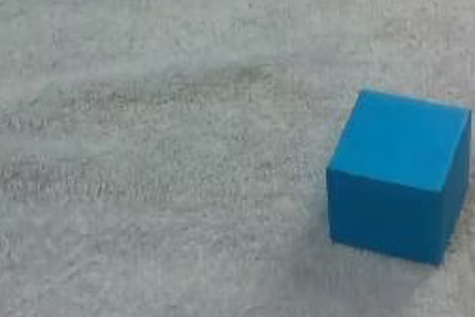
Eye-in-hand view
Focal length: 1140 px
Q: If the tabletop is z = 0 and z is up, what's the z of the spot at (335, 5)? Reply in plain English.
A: It's 0.000 m up.
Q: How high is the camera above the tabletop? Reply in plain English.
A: The camera is at 0.323 m.
